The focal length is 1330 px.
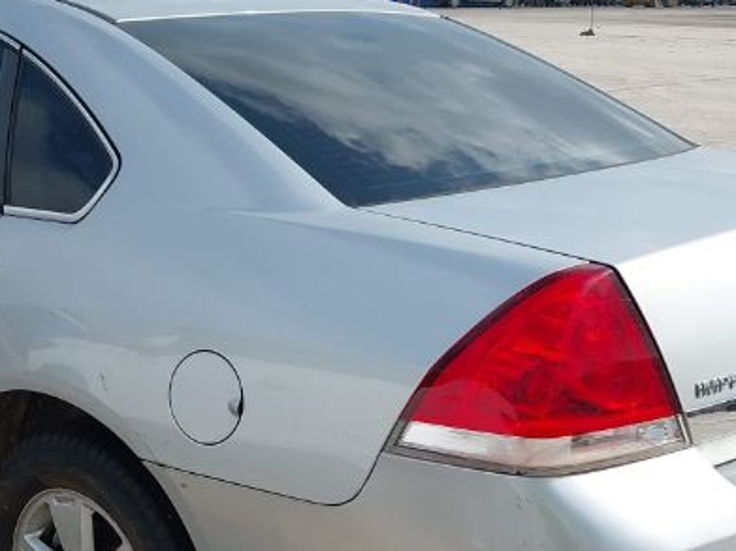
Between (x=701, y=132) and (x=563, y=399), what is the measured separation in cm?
1184

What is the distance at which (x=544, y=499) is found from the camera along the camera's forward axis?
6.78ft

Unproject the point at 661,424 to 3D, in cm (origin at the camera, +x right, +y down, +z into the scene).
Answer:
(47, 24, 218)

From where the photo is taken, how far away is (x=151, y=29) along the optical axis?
117 inches

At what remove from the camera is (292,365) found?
2.25 meters

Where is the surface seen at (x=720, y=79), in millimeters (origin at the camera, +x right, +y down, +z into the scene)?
(5272, -2926, 20937)

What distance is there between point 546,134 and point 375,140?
52cm

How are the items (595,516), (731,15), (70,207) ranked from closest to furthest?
(595,516) → (70,207) → (731,15)

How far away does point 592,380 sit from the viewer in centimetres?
213

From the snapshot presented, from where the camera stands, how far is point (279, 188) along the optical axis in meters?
2.49

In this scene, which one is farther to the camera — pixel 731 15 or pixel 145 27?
pixel 731 15

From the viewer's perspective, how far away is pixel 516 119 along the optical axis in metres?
3.12

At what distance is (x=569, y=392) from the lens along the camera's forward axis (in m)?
2.12

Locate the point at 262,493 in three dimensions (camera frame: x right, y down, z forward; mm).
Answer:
(-182, 378, 2284)

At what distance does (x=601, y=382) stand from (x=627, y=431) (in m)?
0.09

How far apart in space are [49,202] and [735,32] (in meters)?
40.2

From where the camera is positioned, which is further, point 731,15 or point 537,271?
point 731,15

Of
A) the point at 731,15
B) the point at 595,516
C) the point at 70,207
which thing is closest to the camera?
the point at 595,516

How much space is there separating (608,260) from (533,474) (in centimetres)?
38

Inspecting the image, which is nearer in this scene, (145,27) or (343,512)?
(343,512)

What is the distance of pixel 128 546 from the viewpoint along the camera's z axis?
2.55m

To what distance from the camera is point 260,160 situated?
2549 mm

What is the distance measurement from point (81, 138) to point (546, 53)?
2609cm
